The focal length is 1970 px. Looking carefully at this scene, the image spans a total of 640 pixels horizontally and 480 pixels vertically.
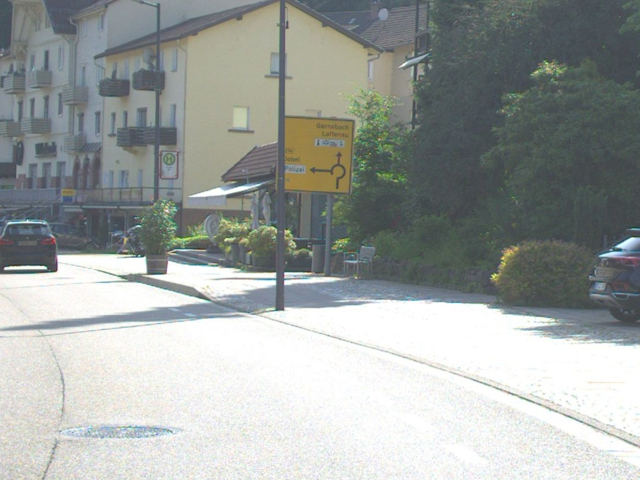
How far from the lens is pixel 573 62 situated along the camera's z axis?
4184cm

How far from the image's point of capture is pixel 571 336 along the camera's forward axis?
2678 centimetres

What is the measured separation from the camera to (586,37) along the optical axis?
1718 inches

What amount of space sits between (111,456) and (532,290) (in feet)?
75.0

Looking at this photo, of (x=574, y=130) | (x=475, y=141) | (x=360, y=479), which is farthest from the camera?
(x=475, y=141)

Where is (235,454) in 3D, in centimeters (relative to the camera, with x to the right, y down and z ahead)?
(-55, 136, 1269)

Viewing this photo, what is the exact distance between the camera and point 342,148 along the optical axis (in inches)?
2046

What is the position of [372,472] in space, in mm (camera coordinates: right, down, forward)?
(311, 1377, 11746)

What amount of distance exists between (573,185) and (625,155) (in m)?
1.23

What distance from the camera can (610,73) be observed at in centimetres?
4264

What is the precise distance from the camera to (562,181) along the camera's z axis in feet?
132

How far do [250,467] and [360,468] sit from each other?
683 millimetres

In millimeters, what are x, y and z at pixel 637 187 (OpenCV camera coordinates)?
(6451, -1066, 39775)

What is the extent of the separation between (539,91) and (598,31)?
1948mm

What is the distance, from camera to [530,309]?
109 feet

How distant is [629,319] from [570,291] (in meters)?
3.51

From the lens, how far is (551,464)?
12044 millimetres

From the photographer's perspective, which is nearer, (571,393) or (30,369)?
(571,393)

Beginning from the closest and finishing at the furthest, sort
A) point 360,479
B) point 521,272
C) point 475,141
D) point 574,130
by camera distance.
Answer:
point 360,479
point 521,272
point 574,130
point 475,141

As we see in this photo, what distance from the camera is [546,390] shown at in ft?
56.7

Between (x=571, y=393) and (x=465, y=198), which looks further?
(x=465, y=198)

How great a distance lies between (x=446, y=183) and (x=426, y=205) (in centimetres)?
77

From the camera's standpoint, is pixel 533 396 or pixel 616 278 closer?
pixel 533 396
